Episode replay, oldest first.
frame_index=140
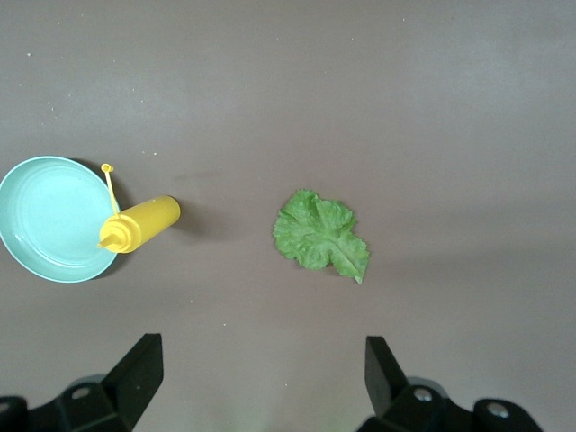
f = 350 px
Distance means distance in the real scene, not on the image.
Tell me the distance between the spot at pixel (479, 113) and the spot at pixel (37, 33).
About 63.6 cm

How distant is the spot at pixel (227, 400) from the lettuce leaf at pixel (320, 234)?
About 34.8 cm

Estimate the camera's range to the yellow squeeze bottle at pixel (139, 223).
About 41.2 cm

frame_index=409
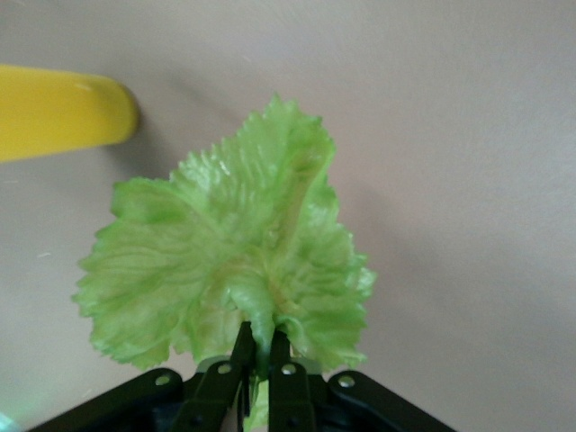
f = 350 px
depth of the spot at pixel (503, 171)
About 21.0 cm

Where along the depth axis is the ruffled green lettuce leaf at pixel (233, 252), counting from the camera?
About 14.9 cm

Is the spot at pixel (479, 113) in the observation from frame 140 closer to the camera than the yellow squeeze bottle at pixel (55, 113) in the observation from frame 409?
Nope

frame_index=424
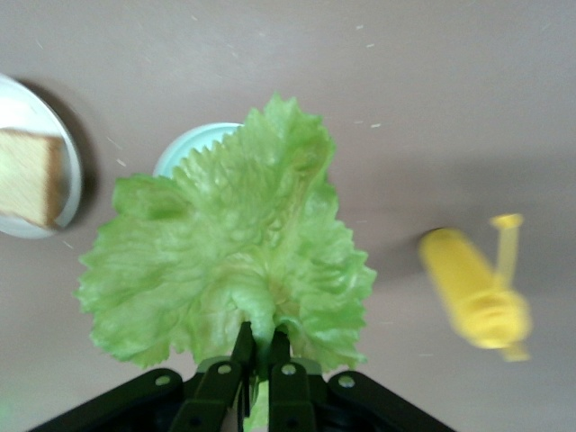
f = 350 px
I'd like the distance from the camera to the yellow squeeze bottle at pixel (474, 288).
About 27.0 cm

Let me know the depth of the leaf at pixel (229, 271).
About 15.1 cm

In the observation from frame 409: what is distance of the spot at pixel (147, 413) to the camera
About 10.0 cm

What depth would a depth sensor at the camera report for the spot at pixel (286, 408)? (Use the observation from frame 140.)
About 60.9 cm

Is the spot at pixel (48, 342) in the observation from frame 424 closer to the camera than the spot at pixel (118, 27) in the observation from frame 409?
Nope

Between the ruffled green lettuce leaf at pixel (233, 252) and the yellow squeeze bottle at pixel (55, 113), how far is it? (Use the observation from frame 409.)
About 13.2 cm

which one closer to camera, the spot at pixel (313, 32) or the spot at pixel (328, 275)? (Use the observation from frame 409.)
The spot at pixel (328, 275)

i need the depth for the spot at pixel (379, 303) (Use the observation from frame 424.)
About 43.0 cm

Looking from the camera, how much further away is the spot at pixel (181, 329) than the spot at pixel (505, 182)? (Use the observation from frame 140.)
About 7.9 cm

